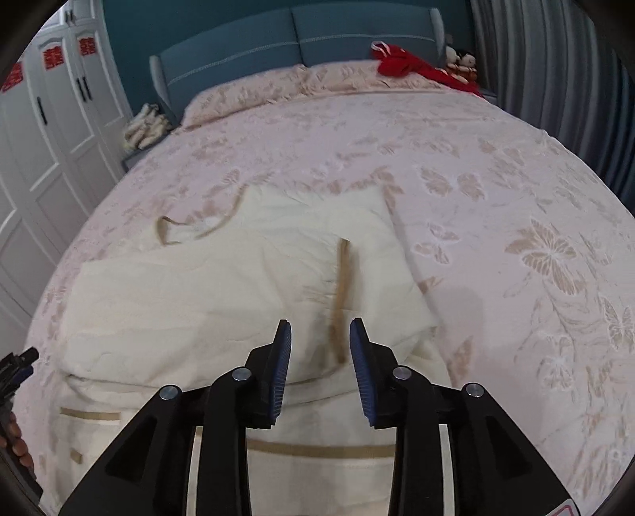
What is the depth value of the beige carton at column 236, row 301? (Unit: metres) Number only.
Not in this picture
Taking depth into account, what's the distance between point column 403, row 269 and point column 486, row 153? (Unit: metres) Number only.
0.456
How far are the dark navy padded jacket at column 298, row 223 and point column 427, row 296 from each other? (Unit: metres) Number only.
No dark navy padded jacket in this image
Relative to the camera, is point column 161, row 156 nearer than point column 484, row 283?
No
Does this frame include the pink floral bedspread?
Yes
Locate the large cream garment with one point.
column 222, row 289
